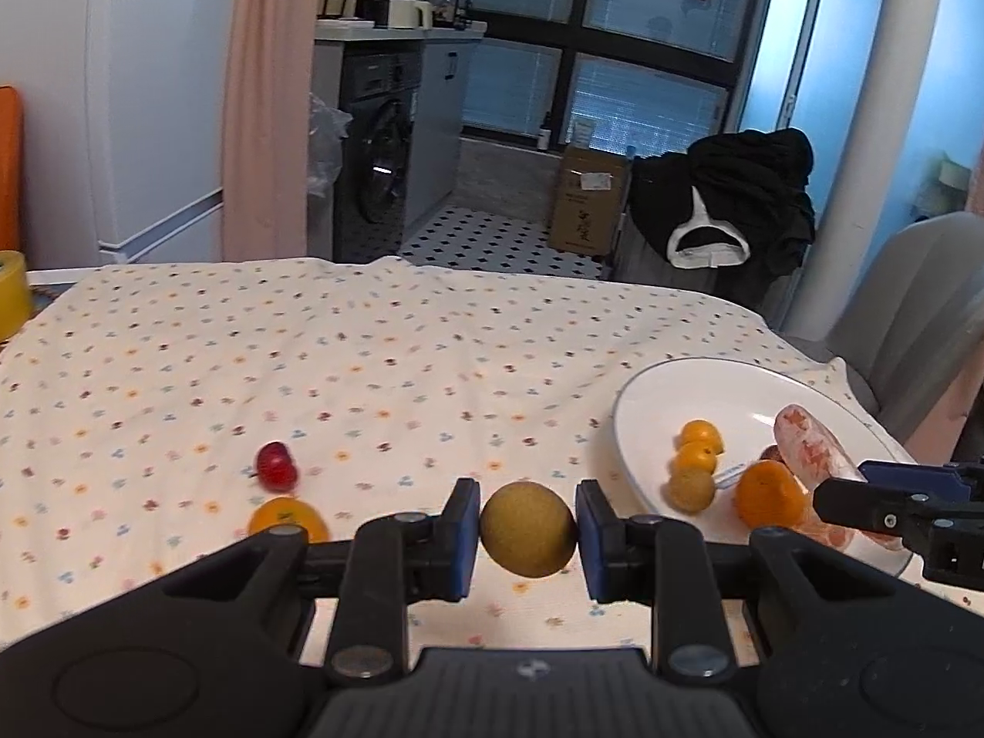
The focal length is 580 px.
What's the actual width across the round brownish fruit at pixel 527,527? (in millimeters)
25 mm, roughly.

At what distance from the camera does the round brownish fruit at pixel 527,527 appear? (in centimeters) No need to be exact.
13 cm from the camera.

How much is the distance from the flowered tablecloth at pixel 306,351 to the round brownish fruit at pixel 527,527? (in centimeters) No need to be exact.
Around 30 cm.

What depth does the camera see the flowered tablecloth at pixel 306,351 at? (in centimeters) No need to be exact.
I'd estimate 38 cm.

